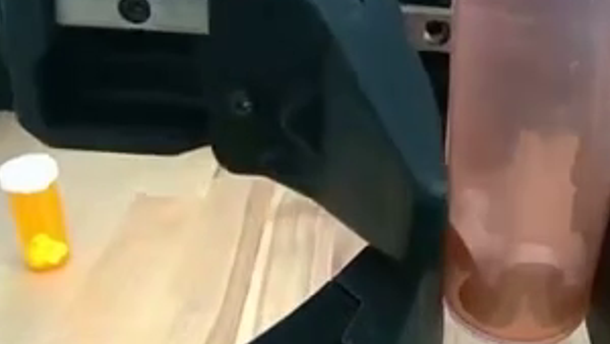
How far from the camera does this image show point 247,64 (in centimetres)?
12.6

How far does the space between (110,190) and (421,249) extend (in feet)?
1.364

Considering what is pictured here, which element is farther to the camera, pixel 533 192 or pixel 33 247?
pixel 33 247

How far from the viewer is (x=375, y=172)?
3.56 inches

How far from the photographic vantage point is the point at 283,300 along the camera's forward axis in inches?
14.90

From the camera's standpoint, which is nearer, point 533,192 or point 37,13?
point 533,192

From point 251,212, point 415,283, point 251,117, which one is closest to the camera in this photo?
point 415,283

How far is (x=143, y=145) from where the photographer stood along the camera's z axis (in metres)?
0.155

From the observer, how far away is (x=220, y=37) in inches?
5.06

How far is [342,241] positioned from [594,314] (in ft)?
1.096

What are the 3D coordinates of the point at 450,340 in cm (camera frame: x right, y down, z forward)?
(7.7, 8.9, 34.5)

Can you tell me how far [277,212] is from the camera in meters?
0.447

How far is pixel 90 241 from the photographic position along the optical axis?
429 millimetres

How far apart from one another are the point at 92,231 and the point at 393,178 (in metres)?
0.377

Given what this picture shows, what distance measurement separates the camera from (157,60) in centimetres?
15.0

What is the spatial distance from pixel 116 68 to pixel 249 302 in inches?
9.71

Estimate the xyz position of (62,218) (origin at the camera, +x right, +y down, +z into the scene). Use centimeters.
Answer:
(-13.0, 2.4, 40.5)
